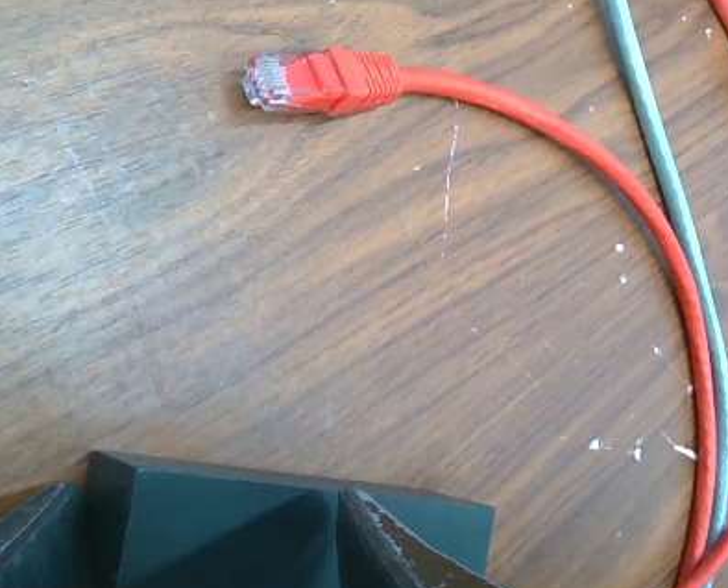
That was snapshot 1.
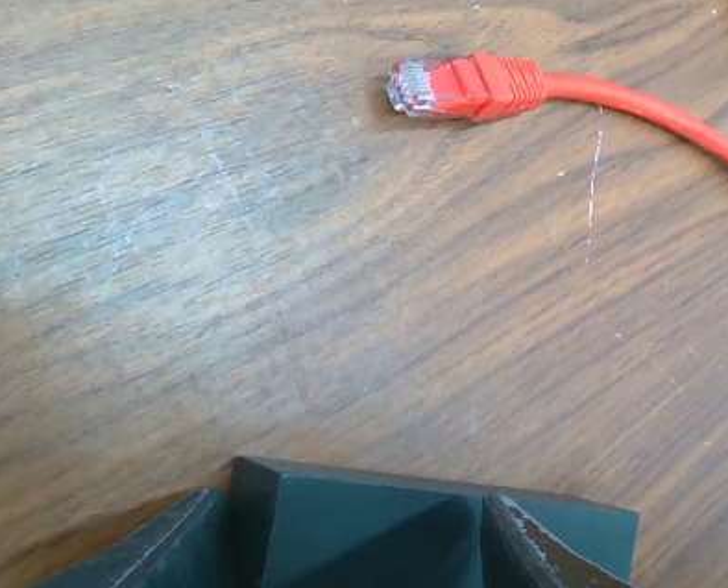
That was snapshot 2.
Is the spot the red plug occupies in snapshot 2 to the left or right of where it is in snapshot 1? right
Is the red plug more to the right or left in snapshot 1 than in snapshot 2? left
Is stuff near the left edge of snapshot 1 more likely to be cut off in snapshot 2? no
